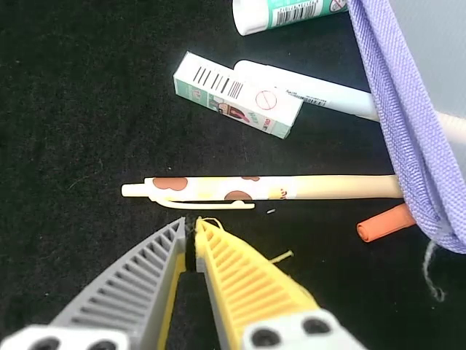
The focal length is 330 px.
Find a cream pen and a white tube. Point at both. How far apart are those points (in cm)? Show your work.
Cream pen: at (269, 187), depth ≈ 15.5 cm
White tube: at (313, 90), depth ≈ 16.9 cm
Offset across the image ≈ 5.4 cm
Depth offset = 16.9 − 15.5 = 1.4 cm
Straight-line distance = √(offset across the image² + depth offset²) = √(5.4² + 1.4²) = 5.6 cm
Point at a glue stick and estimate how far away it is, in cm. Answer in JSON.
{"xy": [284, 13], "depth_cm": 18.1}
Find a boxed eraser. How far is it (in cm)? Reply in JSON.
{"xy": [237, 95], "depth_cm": 16.1}
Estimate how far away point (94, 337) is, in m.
0.07
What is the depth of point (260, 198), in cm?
15.5
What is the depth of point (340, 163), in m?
0.17
